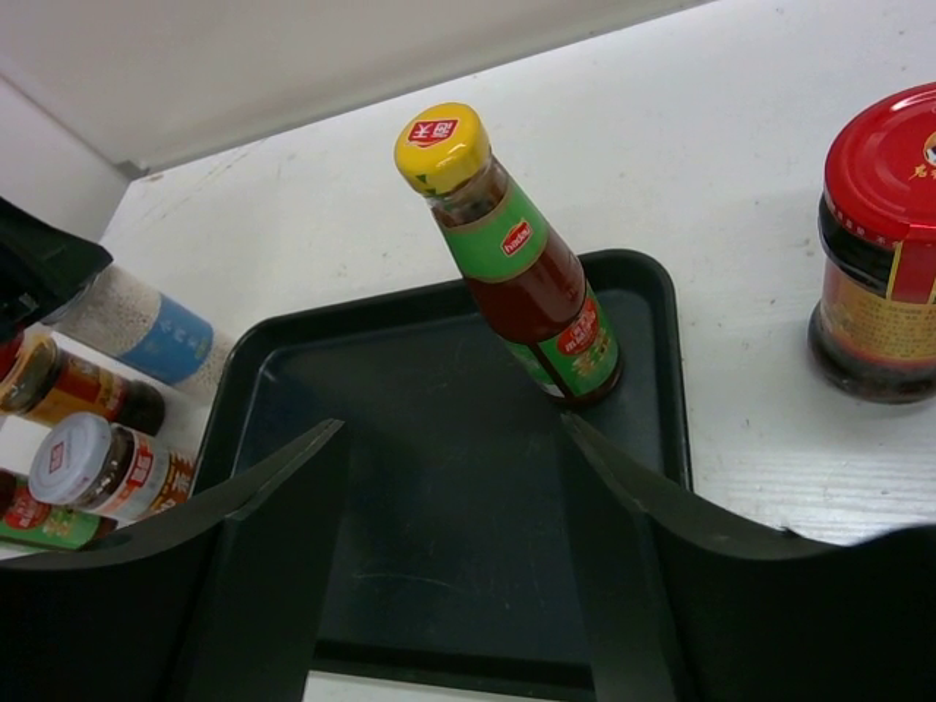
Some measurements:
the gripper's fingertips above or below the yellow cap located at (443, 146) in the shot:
Below.
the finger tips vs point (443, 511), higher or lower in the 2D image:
Higher.
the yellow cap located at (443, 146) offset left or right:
Left: 3 mm.
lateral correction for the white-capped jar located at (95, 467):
Left: 236 mm.
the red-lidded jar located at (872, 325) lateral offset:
Right: 160 mm.
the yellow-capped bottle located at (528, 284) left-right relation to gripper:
Right.
